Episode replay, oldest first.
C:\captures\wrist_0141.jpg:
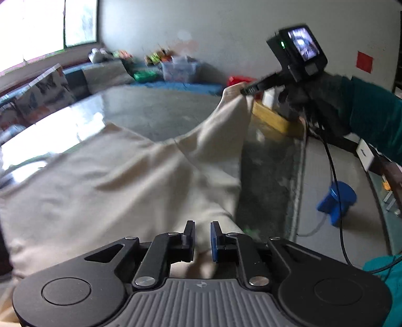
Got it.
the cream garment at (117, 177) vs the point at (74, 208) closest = The point at (74, 208)
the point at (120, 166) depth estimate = 250 millimeters
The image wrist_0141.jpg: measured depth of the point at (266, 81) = 273 millimeters
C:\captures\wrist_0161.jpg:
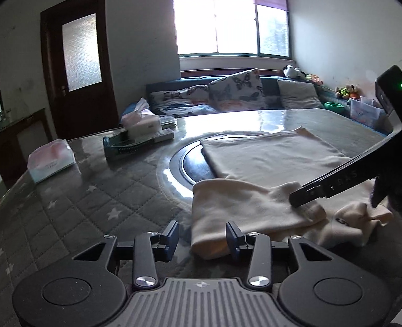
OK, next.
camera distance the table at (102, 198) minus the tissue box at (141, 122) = -192 millimeters
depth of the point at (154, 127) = 489 millimeters
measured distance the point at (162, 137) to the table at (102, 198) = 224 millimeters
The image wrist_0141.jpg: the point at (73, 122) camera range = 408 millimeters
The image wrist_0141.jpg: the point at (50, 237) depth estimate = 150 millimeters
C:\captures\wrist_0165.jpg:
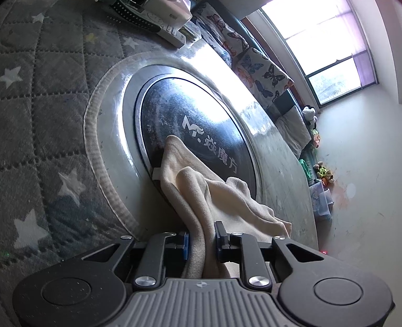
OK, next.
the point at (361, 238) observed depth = 1495 millimeters
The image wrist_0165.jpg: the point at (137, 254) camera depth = 85 millimeters
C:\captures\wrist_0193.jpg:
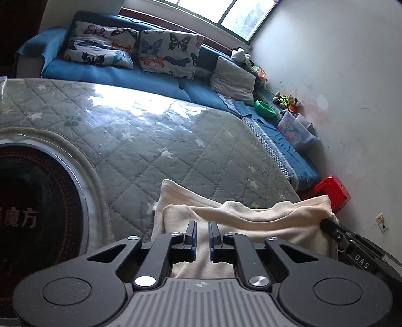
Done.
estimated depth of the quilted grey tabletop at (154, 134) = 355 millimeters
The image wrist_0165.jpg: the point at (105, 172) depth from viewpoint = 130 millimeters
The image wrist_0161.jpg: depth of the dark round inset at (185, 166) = 355 millimeters
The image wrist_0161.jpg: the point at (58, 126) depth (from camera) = 1933 millimeters
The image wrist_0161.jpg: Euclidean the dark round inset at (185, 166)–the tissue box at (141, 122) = 203 millimeters
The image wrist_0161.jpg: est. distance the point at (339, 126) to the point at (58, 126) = 2676 millimeters
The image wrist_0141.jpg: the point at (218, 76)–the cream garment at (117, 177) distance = 2207 millimeters
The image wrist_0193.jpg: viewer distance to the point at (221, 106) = 1682 millimeters
